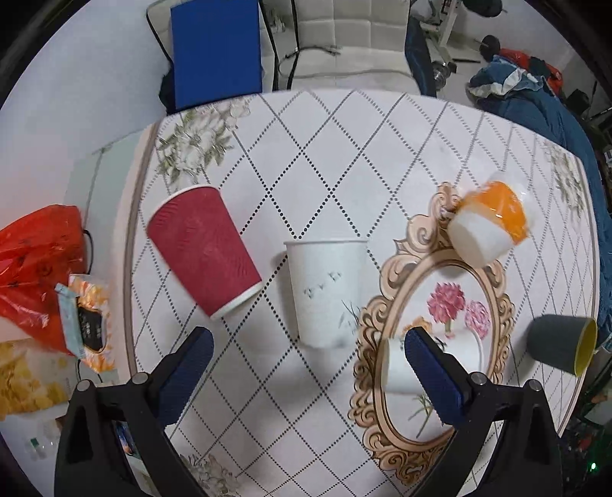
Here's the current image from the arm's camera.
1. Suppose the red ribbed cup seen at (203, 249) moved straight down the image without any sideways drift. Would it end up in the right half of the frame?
no
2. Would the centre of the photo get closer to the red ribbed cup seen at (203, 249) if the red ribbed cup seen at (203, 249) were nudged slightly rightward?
yes
